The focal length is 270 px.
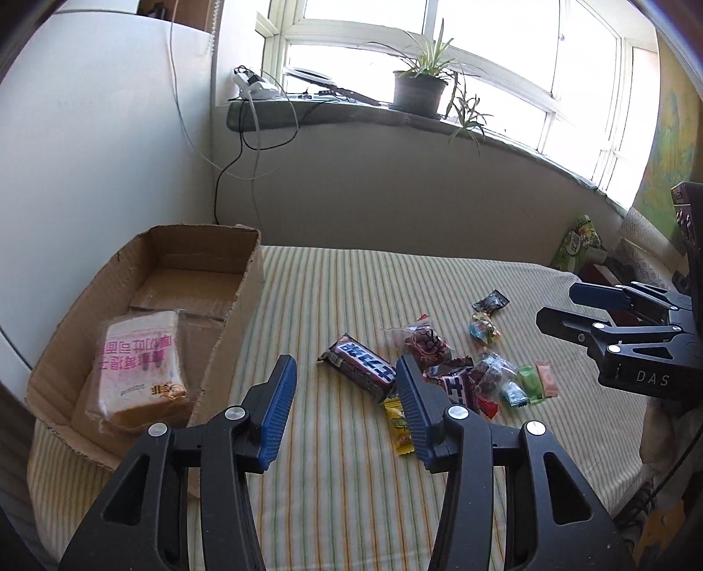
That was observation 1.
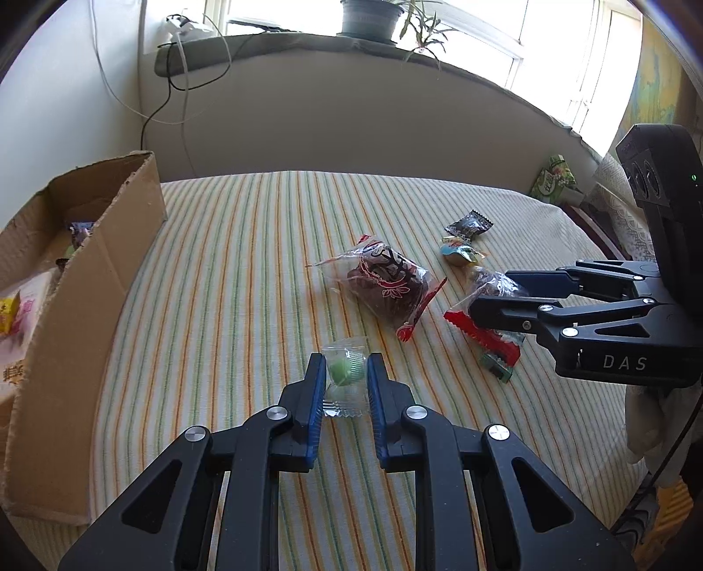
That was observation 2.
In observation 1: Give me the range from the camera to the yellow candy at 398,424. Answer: 188 millimetres.
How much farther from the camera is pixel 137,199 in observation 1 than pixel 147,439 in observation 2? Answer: 229 millimetres.
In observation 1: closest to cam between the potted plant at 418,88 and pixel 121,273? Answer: Pixel 121,273.
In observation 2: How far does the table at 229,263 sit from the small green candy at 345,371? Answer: 113 millimetres.
